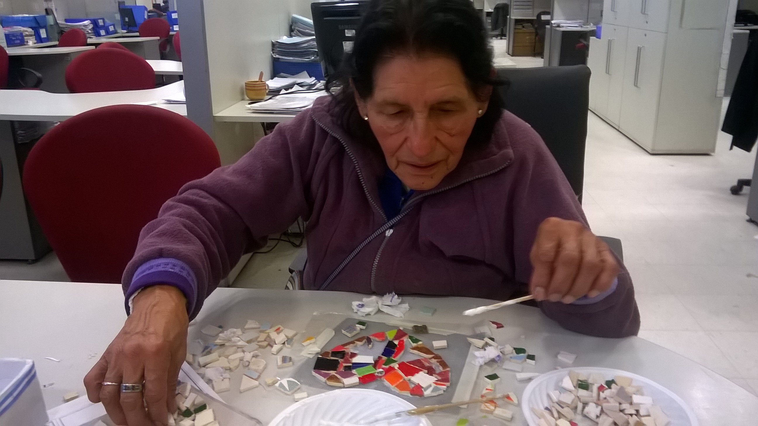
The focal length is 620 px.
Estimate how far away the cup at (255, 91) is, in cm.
291.0
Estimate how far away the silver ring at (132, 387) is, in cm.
65.3
